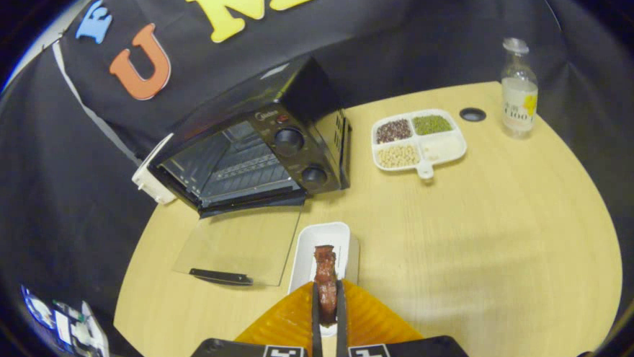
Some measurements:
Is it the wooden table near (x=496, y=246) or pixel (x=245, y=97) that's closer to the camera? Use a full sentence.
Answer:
Comparing the wooden table near (x=496, y=246) with pixel (x=245, y=97), the nearer to the camera is the wooden table near (x=496, y=246).
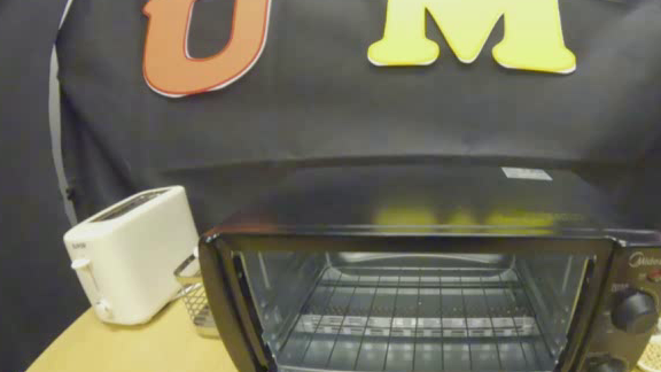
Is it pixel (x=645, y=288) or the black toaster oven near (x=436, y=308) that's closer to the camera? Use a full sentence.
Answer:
Comparing pixel (x=645, y=288) with the black toaster oven near (x=436, y=308), the nearer to the camera is pixel (x=645, y=288).
